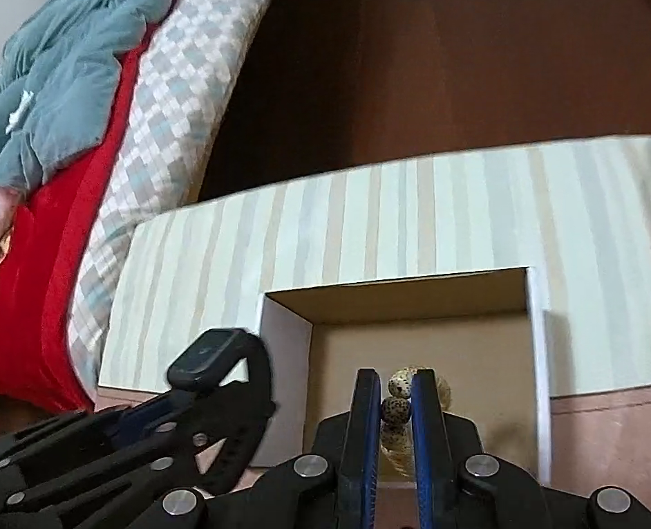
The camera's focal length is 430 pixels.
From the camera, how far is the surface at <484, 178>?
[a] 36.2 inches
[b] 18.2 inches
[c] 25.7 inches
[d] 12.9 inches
d
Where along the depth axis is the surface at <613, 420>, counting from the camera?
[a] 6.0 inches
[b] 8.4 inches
b
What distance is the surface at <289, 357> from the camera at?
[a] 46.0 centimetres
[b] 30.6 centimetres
b
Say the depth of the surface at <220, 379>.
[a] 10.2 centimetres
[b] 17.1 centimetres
b
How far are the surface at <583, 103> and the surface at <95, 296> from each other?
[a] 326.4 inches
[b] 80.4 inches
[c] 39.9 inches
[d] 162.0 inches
c
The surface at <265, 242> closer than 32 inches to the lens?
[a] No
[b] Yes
b
